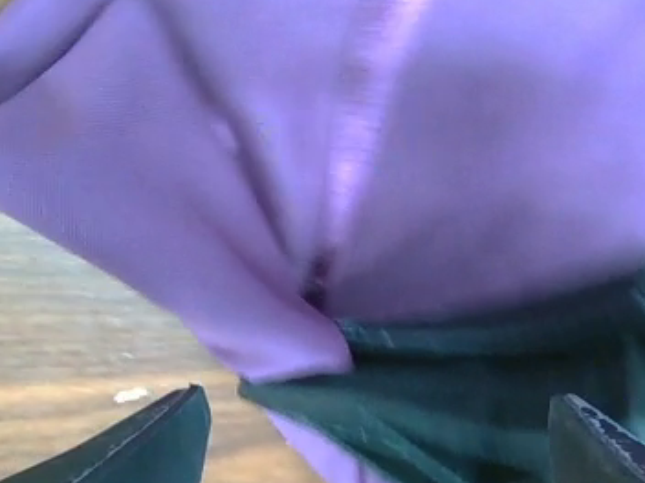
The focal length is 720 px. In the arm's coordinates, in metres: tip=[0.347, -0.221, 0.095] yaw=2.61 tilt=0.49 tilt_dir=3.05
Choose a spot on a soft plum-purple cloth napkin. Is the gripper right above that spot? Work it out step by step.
Soft plum-purple cloth napkin: at (332, 81)
Where the gripper would land: (270, 236)
Gap right in the image: about 0.025 m
Gap up in the image: about 0.037 m
Image right, in the arm's axes = (cos(yaw), sin(yaw)) = (cos(2.61), sin(2.61)) = (-0.862, 0.507)
Image up, in the arm's axes = (-sin(yaw), cos(yaw)) = (-0.507, -0.862)
Move = gap right * image right + gap up * image up = 0.025 * (-0.862, 0.507) + 0.037 * (-0.507, -0.862) = (-0.040, -0.019) m
New position = tip + move = (0.347, -0.221) + (-0.040, -0.019) = (0.307, -0.240) m
Length of the move = sqrt((-0.040)^2 + (-0.019)^2) = 0.044 m
Lined up (within 0.02 m)? 0.044 >= 0.02, so no
